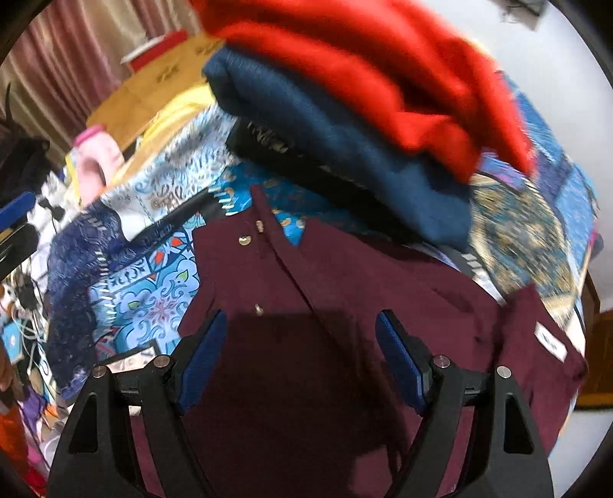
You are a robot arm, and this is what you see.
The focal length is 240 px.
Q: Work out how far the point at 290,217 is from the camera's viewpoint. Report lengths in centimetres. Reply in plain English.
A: The point at 290,217 has a depth from the camera of 23.0 centimetres.
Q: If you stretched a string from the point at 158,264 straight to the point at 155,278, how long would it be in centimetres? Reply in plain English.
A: A string stretched from the point at 158,264 to the point at 155,278 would measure 1.8 centimetres.
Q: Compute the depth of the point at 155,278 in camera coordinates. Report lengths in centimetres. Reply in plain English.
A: The point at 155,278 sits 22.3 centimetres from the camera.
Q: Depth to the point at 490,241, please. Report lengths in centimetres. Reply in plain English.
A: The point at 490,241 has a depth from the camera of 19.5 centimetres.
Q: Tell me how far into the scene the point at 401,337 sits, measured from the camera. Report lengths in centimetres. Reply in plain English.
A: The point at 401,337 is at a depth of 8.4 centimetres.
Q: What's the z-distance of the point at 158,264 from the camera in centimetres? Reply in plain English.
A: The depth of the point at 158,264 is 23.3 centimetres.
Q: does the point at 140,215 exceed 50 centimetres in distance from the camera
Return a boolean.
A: false
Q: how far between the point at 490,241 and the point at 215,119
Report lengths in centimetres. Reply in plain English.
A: The actual distance between the point at 490,241 and the point at 215,119 is close to 34.6 centimetres.
